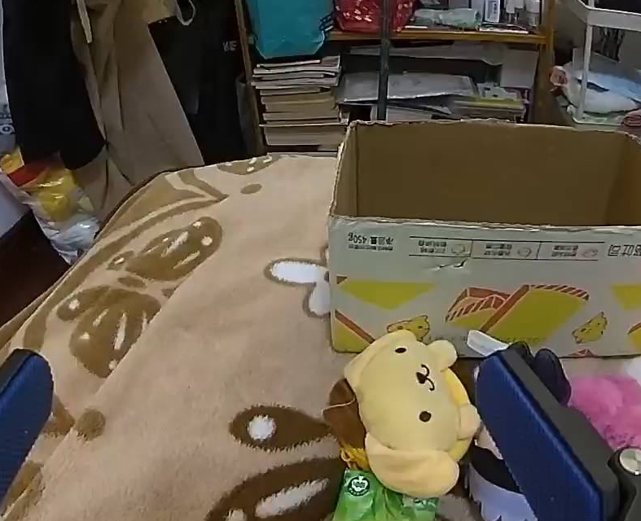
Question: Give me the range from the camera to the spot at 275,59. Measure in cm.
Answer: Around 103.5 centimetres.

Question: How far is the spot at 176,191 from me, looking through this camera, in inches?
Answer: Around 22.6 inches.

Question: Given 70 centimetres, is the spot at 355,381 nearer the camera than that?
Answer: Yes.

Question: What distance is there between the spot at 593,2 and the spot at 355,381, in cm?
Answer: Around 83.2 centimetres.

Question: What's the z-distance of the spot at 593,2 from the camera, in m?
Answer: Around 0.724 metres.

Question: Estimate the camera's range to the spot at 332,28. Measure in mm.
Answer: Around 994 millimetres.

